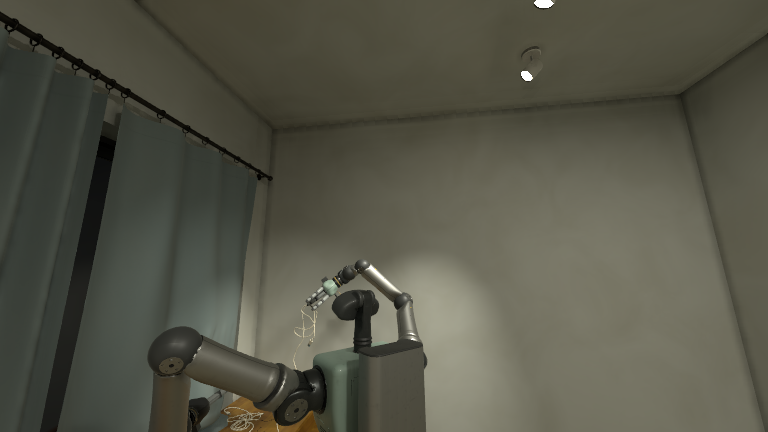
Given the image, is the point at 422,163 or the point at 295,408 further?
the point at 422,163

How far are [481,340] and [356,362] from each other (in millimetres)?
1085

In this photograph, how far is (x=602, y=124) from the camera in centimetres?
177.2

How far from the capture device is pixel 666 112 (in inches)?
68.09

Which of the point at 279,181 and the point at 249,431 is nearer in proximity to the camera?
the point at 249,431

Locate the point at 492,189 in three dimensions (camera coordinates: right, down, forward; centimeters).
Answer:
(71.7, -17.5, 179.1)

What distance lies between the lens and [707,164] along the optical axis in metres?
1.59

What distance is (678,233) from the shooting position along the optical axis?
1587 mm

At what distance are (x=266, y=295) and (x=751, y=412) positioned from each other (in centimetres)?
276.9

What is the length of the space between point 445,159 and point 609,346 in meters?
1.45

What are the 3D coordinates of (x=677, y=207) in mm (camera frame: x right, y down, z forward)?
(1750, -51, 1614)

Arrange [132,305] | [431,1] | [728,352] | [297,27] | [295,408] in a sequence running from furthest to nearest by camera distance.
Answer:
[728,352], [297,27], [431,1], [132,305], [295,408]

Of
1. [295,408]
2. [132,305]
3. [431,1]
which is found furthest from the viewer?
[431,1]

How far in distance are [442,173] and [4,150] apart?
1811 millimetres

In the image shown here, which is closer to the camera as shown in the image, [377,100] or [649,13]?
[649,13]

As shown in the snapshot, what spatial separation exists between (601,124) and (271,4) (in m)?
2.02

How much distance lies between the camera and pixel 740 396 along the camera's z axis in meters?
1.40

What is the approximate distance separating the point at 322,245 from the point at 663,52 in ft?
7.23

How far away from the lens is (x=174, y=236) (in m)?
1.18

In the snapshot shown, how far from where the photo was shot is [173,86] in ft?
4.19

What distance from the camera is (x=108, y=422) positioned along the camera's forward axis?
0.92 metres

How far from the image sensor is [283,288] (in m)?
1.86

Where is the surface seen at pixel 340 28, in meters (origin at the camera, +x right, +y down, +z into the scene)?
(-0.200, -0.864, 1.248)
